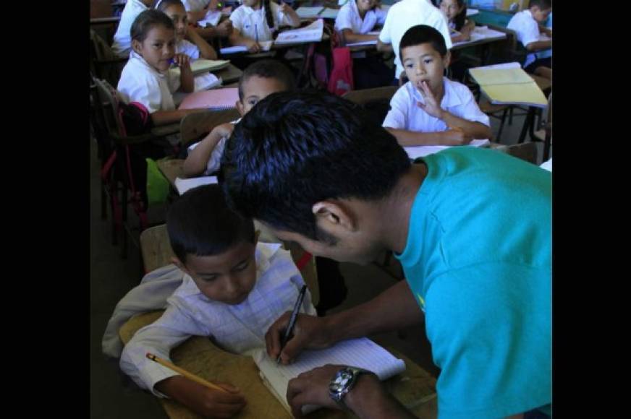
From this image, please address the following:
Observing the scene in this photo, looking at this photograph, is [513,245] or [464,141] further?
[464,141]

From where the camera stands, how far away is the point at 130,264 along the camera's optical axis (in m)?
3.09

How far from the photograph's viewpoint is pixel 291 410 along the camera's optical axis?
3.61 ft

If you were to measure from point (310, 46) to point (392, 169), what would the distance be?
13.9ft

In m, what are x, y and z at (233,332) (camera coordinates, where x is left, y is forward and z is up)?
(0.19, 1.42, -0.28)

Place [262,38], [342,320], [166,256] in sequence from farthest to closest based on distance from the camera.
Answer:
[262,38] > [166,256] > [342,320]

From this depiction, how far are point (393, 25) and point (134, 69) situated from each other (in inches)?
78.4

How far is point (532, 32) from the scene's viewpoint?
195 inches

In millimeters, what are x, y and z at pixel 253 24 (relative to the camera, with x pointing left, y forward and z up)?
(495, 4945, 1479)

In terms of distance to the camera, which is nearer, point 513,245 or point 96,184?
point 513,245

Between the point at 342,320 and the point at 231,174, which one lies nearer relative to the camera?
the point at 231,174

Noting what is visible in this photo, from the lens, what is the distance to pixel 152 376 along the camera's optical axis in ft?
3.81

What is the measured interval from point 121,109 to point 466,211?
2234 mm

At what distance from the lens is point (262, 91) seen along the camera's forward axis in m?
2.39

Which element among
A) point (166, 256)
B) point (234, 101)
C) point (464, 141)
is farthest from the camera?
point (234, 101)

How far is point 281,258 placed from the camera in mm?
1527

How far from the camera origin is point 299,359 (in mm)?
1246

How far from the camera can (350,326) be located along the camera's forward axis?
1290 mm

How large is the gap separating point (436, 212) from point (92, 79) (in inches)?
98.6

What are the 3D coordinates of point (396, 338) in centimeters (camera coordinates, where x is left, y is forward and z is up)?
(-33, 250, -52)

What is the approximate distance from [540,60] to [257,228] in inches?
155

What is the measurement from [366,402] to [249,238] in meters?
0.56

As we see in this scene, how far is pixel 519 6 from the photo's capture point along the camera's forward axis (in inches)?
261
